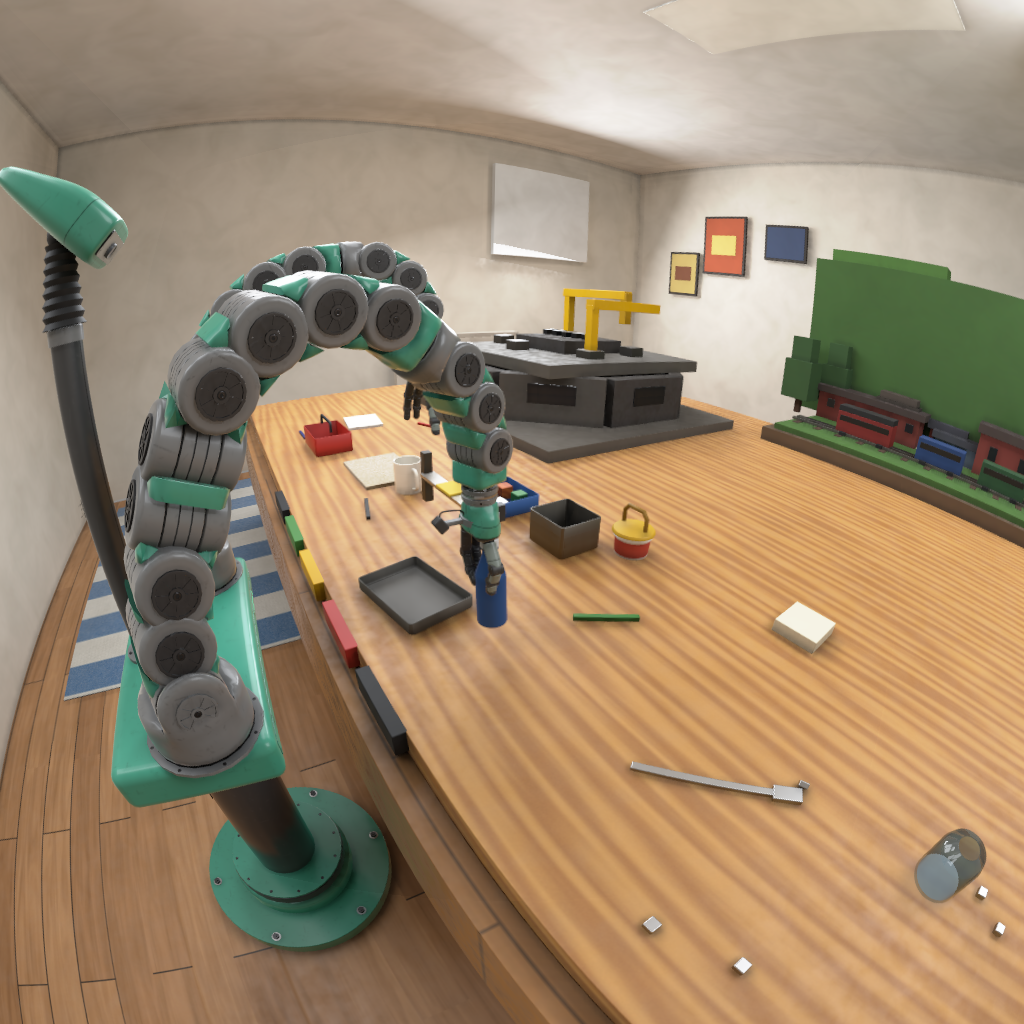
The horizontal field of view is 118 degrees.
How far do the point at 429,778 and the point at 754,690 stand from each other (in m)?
0.585

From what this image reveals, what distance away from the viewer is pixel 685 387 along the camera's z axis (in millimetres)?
5344

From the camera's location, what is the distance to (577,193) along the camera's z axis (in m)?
4.534

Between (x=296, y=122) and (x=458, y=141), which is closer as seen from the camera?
(x=296, y=122)

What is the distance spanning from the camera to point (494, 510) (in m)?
0.796

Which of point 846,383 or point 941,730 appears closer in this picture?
point 941,730

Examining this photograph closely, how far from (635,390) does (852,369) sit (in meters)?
1.581

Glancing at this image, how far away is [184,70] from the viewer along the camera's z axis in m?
1.651

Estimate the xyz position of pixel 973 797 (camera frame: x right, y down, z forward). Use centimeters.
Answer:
(77.9, 48.2, 47.2)

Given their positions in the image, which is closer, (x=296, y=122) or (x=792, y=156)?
(x=296, y=122)

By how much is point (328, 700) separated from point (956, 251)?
196.32 inches

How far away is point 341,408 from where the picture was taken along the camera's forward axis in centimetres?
268.3

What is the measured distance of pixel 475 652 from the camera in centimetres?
89.7

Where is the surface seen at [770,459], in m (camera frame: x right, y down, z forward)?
(1.179, -0.240, 2.044)

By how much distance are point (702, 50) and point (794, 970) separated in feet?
11.855

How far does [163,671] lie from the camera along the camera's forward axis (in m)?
0.442

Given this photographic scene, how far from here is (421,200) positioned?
3.827 meters

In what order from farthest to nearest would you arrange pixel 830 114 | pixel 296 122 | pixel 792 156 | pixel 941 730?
pixel 792 156 > pixel 296 122 > pixel 830 114 > pixel 941 730

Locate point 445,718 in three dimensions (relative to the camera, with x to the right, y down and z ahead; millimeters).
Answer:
(-107, 332, 745)

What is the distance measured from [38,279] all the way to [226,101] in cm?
183.4

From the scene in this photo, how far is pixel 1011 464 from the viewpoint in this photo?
5.223ft

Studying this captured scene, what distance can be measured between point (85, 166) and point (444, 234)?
3.311 meters

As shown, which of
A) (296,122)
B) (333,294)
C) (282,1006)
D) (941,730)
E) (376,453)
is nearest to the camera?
(333,294)
